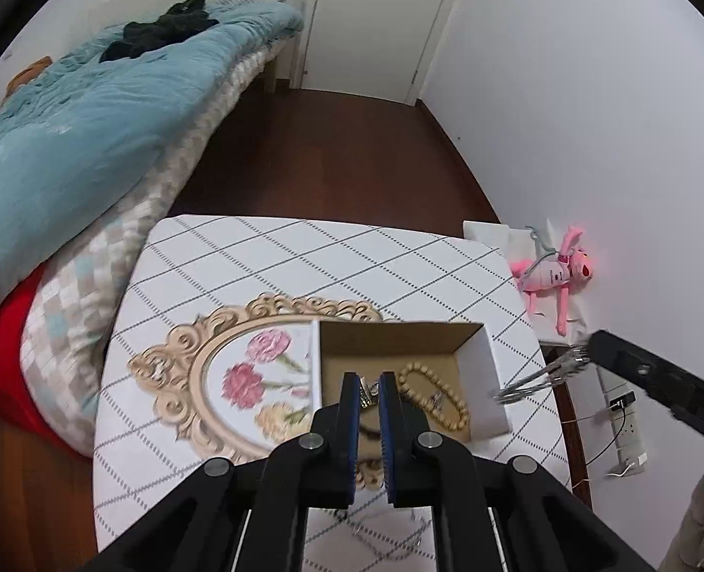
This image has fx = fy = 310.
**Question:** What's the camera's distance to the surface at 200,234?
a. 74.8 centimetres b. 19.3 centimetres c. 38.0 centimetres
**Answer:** c

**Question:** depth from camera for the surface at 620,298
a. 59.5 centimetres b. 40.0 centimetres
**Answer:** a

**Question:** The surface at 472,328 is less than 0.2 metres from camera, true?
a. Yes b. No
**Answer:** b

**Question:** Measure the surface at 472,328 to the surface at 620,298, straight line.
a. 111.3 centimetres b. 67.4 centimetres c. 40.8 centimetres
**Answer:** b

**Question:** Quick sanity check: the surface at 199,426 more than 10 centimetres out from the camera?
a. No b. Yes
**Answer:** b

